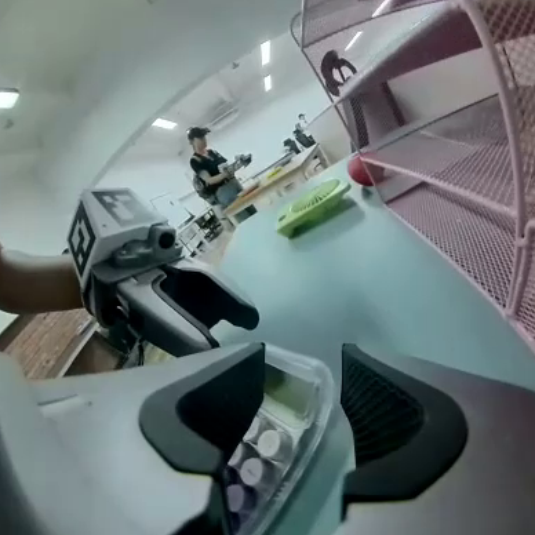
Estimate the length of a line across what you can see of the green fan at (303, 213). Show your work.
True span ≈ 15.6 cm
Endpoints: (277, 230), (349, 184)
Span in pixels = √((349 − 277)² + (230 − 184)²) = 85 px
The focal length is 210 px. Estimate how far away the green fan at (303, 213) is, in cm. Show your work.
Distance from the camera = focal length × true span / span in pixels = 210 × 15.6 / 85 = 38.5 cm
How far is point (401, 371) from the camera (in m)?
0.064
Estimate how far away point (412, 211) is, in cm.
25.3
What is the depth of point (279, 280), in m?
0.306
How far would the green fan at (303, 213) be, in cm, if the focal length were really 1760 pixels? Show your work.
Distance from the camera = focal length × true span / span in pixels = 1760 × 15.6 / 85 = 323.0 cm
